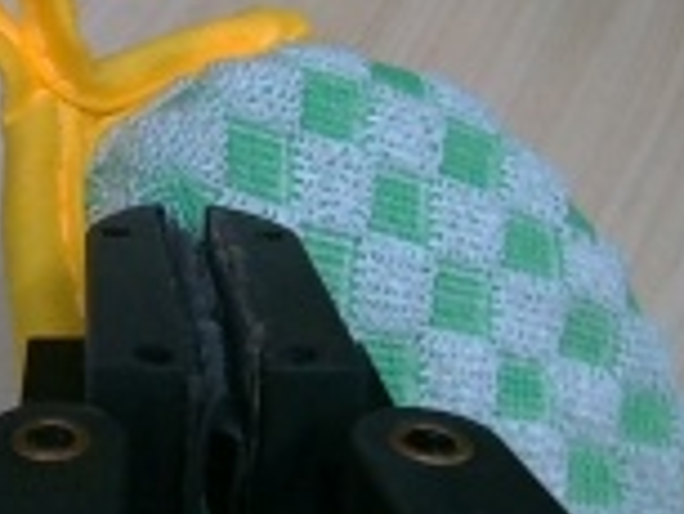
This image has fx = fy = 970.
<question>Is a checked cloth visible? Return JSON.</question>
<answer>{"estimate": true}</answer>
